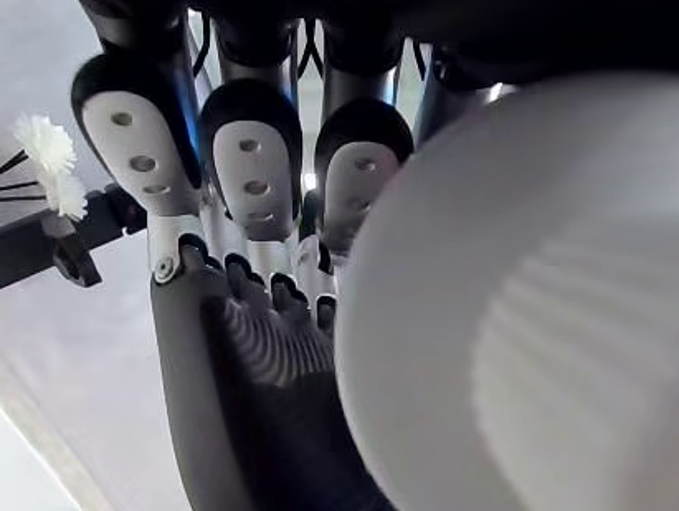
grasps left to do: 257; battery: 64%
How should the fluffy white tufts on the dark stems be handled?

Gently, holding the dark stems.

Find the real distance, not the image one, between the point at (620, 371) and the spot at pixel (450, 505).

1.1 in.

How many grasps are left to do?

There are 257 grasps left to do.

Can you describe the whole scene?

A robot hand with jointed fingers and pale pads fills the middle of the view, and a blurry whitish rounded object covers much of the right side. On the left there are fluffy white tufts on thin dark stems near a black bar. The background is a plain pale surface.

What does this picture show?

It shows a close view of a robot hand with black and pale grey fingers next to a large, smooth, whitish rounded object.

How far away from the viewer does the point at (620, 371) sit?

2.1 in.

